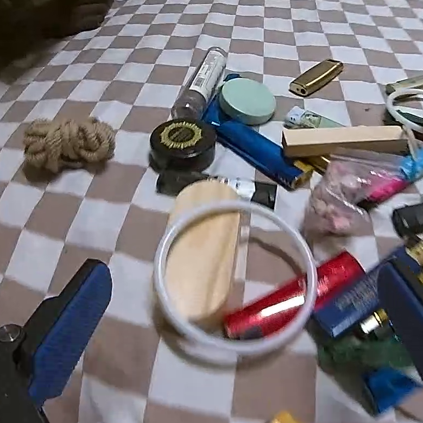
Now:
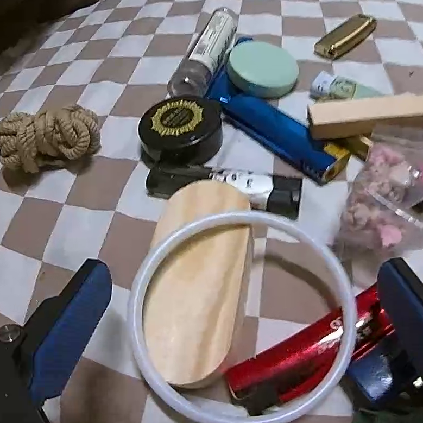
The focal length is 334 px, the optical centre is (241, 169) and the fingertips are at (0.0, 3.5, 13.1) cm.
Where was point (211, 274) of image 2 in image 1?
[213, 243]
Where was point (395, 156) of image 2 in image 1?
[347, 169]
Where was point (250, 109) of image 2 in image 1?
[237, 132]
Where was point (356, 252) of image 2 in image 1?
[316, 235]
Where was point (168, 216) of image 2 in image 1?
[179, 204]
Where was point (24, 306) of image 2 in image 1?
[47, 279]
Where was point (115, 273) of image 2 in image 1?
[132, 250]
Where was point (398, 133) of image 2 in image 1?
[351, 154]
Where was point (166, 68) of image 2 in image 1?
[166, 94]
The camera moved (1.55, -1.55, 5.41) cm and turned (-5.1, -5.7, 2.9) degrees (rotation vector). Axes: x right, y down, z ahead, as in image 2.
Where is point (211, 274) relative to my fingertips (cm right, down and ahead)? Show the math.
In image 1: (213, 243)
Lens distortion: small
Corrected for the turn = (213, 243) rotated by (5.1, 5.7, -2.9) degrees = (249, 213)
Shift in y = 213 - 274 = -61 px
Pixels from centre = 213 - 169 = 44 px
Depth = (focal length × move down - pixels from centre × move ahead) / shift = (334 × (-1.55) - 44 × 5.41) / (-61) = (-517.7 - 238.04) / (-61) = -755.74 / (-61) = 12.4 cm
Right of the camera = (x - centre x) × depth / focal length = (211 - 241) × 12.4 / 334 = -1.1 cm
Down from the camera = (y - centre y) × depth / focal length = (274 - 169) × 12.4 / 334 = 3.9 cm
Offset = (right, down, depth) - fingertips = (-1.1, 3.9, 12.4) - (0.0, 3.5, 13.1) = (-1.1, 0.4, -0.7) cm
Would closing now pinch that exact spot? yes
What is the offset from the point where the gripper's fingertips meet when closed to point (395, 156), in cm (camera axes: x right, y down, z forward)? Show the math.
In image 1: (347, 169)
Lens distortion: too large to triangulate
Estimated depth ≈ 13.7 cm
Right of the camera ≈ 6.9 cm
Down from the camera ≈ -0.6 cm
Offset = (right, down, depth) - fingertips = (6.9, -0.6, 13.7) - (0.0, 3.5, 13.1) = (6.9, -4.1, 0.6) cm
Would closing now pinch that exact spot? no
